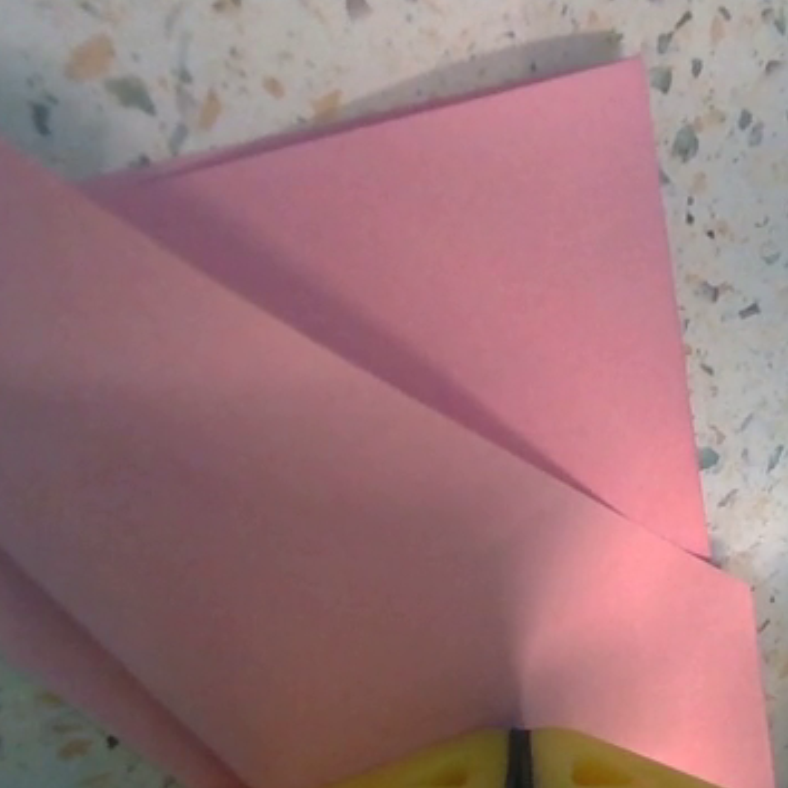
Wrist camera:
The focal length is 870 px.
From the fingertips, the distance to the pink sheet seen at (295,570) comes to 4 centimeters.
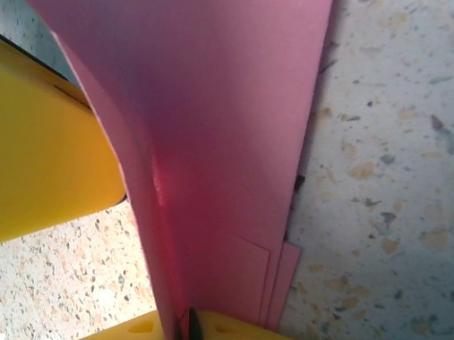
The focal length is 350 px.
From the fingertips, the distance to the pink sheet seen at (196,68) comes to 7 centimeters.
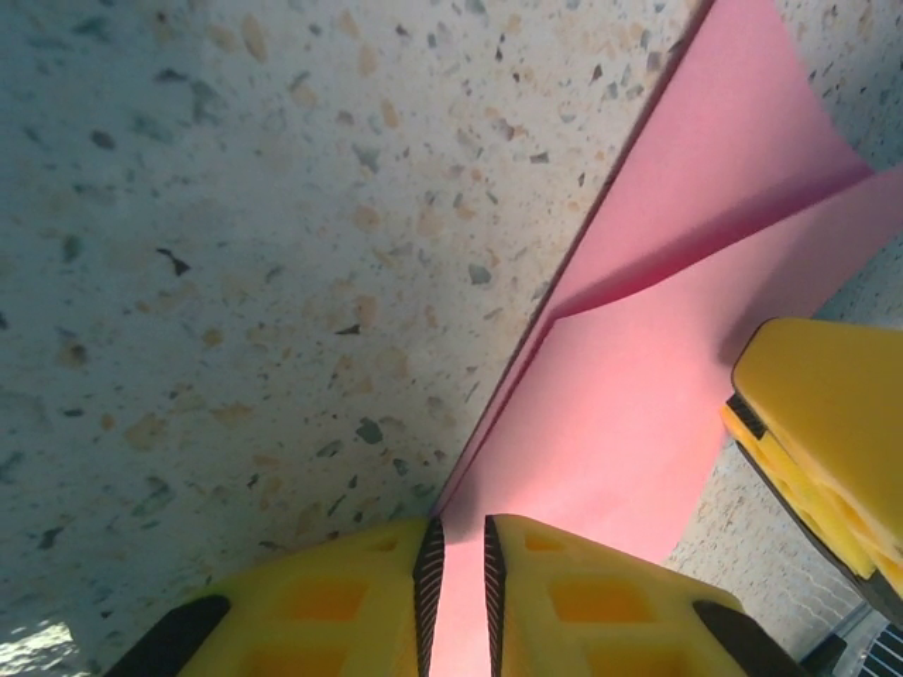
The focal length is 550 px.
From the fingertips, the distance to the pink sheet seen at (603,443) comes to 4 centimeters.
